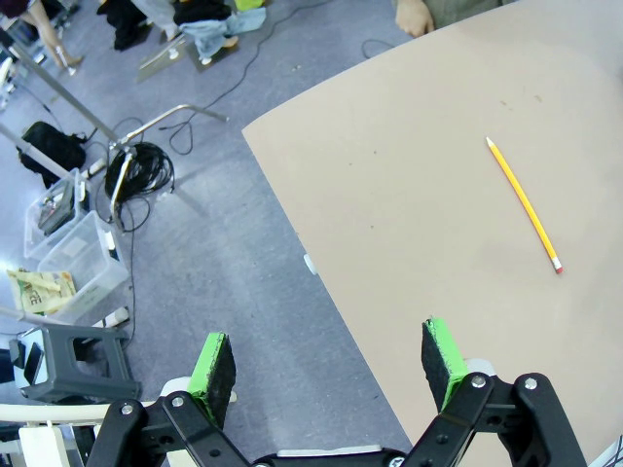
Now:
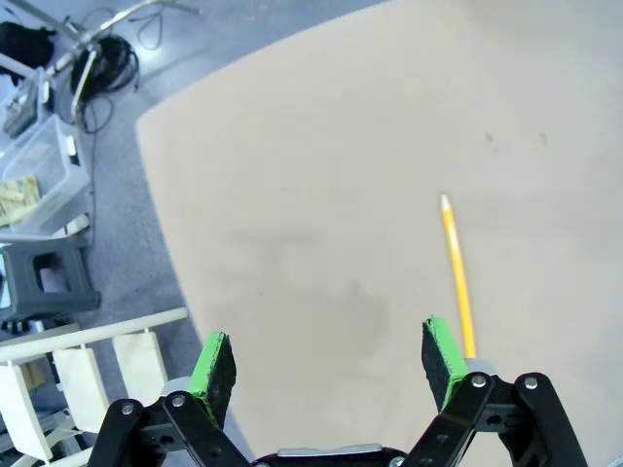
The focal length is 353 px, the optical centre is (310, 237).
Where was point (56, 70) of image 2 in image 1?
[90, 174]
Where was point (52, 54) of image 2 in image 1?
[84, 160]
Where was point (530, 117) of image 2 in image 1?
[525, 89]
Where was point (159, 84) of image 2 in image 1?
[195, 185]
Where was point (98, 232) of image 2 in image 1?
[139, 324]
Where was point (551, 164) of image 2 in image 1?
[549, 113]
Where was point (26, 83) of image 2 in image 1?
[61, 183]
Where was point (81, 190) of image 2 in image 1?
[119, 285]
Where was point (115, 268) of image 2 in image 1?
[157, 358]
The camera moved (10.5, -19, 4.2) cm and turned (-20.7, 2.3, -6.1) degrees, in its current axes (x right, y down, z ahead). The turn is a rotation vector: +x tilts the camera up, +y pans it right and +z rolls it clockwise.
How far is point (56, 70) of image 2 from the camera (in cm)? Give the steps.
In image 1: (90, 174)
Lens distortion: too large to triangulate
Estimated depth ≈ 143.9 cm
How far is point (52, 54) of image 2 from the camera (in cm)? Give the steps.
In image 1: (84, 160)
Lens distortion: too large to triangulate
Estimated depth ≈ 146.3 cm
